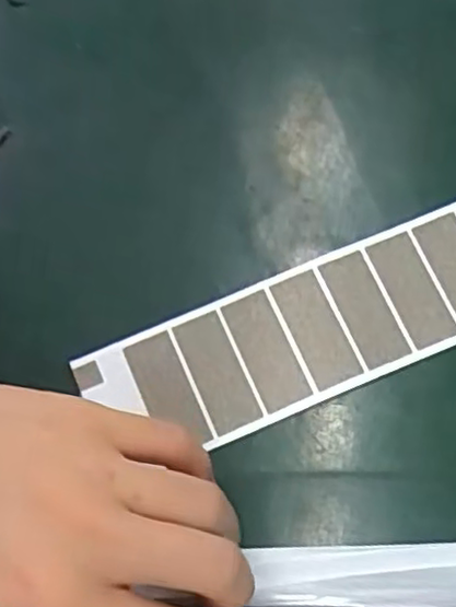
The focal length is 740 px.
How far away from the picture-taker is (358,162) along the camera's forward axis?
330mm

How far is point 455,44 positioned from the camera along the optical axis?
1.146 feet

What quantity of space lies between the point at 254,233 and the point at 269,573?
0.461ft

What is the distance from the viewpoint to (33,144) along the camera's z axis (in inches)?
13.42

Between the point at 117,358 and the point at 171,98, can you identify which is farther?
the point at 171,98

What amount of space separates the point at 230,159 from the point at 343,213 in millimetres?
56

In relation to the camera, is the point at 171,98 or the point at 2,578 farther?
the point at 171,98

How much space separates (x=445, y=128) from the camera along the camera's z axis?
0.334 m

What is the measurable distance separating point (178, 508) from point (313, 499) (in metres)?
0.067

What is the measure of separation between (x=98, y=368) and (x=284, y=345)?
0.077 meters

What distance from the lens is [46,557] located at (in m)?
0.207

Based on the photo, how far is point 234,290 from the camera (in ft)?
1.010

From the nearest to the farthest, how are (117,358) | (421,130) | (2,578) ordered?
(2,578) → (117,358) → (421,130)

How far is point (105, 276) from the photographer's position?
1.030ft

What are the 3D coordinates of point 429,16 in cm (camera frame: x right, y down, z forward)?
(9.3, -12.9, 35.6)

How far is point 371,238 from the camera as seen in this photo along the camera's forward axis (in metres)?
0.313

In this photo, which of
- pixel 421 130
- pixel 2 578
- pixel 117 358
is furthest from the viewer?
pixel 421 130

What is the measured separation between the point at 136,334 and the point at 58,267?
0.147 feet

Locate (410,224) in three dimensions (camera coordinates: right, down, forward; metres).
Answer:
(0.077, -0.032, 0.315)

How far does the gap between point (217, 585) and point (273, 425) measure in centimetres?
8.0

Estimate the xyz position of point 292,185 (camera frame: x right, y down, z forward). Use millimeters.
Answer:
(28, -50, 327)

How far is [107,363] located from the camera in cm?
30.3
